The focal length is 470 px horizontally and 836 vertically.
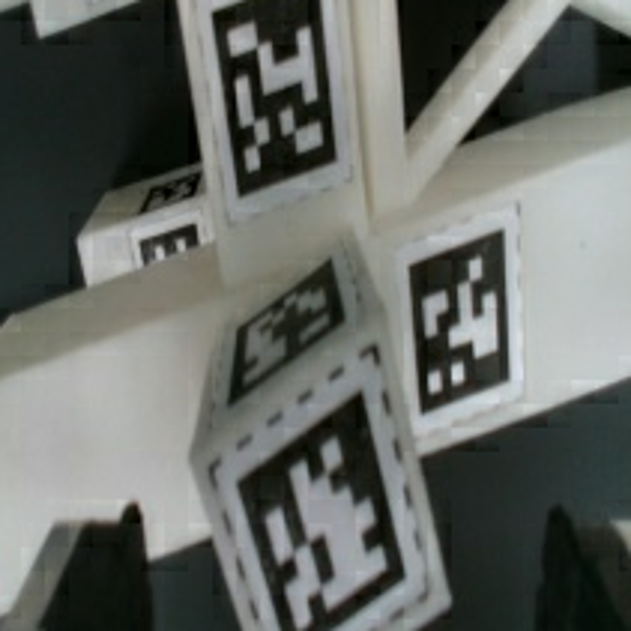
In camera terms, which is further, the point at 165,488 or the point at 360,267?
the point at 165,488

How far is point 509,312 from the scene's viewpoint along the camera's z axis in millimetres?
105

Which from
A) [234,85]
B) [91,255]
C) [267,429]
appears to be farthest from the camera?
[91,255]

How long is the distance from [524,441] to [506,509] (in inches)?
0.81

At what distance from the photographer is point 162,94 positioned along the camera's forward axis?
18.7 centimetres

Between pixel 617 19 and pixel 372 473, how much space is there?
86 millimetres

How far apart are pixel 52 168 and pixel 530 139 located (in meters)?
0.17

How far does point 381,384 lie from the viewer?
0.232ft

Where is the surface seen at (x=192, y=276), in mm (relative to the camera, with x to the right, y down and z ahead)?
(-29, -5, 111)

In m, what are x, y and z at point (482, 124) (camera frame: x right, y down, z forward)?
(0.069, -0.044, 0.195)

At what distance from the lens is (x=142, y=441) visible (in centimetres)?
10.4

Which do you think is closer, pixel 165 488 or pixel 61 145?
pixel 165 488

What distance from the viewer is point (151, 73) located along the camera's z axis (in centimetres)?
18.5

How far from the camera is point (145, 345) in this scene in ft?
0.33

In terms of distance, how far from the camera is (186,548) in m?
0.22

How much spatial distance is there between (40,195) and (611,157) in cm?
19.7

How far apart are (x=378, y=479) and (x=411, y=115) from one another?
136 millimetres

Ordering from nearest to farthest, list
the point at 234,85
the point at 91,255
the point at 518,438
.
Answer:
the point at 234,85 → the point at 91,255 → the point at 518,438

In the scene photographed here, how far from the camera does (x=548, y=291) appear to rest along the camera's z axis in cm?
10.5

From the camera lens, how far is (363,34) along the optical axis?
3.91 inches

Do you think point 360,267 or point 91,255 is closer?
point 360,267

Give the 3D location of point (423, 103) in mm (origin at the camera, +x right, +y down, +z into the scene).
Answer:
(44, -48, 191)
